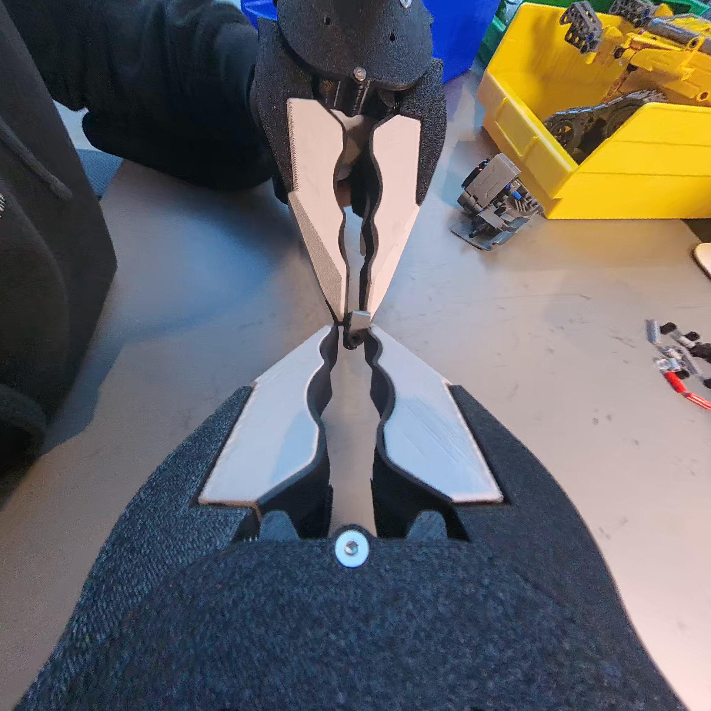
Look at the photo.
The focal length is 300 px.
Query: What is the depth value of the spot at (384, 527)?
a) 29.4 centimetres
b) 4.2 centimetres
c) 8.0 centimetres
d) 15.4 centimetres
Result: d
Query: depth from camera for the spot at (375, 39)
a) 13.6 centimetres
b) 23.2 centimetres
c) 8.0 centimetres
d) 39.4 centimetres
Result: a
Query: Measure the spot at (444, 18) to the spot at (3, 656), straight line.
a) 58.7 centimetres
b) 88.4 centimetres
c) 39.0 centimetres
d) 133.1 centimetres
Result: a
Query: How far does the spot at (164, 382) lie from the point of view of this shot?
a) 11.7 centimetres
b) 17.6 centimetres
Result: b
